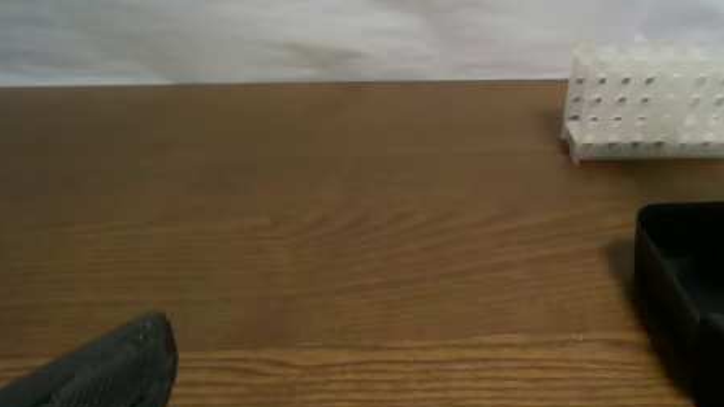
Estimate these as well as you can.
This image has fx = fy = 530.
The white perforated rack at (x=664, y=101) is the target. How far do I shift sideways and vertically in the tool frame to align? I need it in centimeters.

Right: 19 cm; down: 9 cm.

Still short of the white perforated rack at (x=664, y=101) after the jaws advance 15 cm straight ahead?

Yes.

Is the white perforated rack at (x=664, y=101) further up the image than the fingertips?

Yes.

